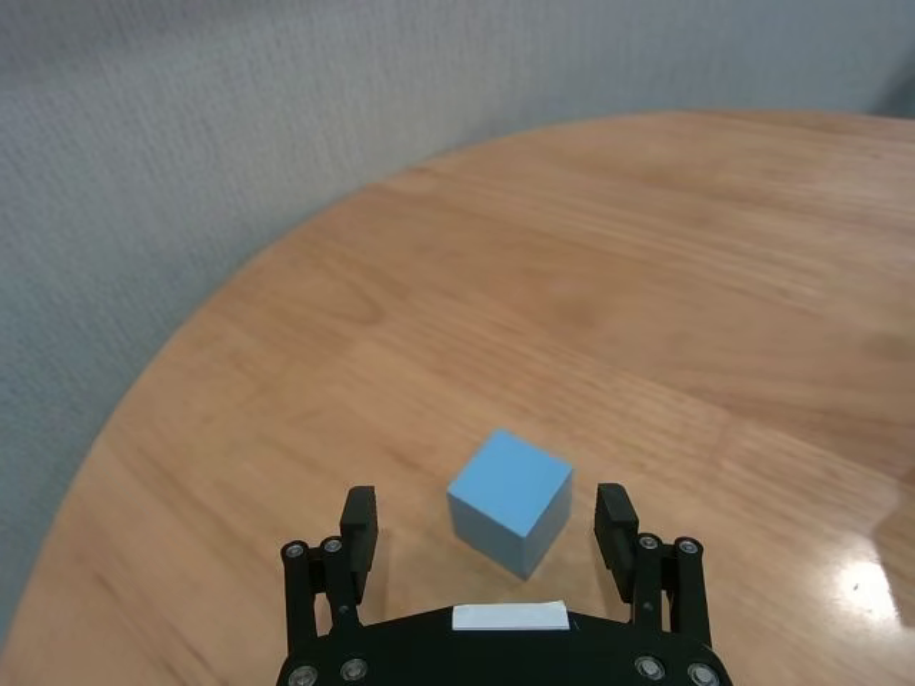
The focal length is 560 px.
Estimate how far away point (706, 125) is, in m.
0.40
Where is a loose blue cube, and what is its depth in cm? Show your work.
Pixel: (511, 500)
Edge pixels: (477, 549), (543, 450)
Size in pixels = √((543 − 477)² + (549 − 450)²) = 119 px
True size ≈ 4.0 cm
Distance = focal length × true size ÷ size in pixels = 560 × 4.0 ÷ 119 = 18.8 cm
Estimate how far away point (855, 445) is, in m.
0.21
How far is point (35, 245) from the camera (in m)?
0.29
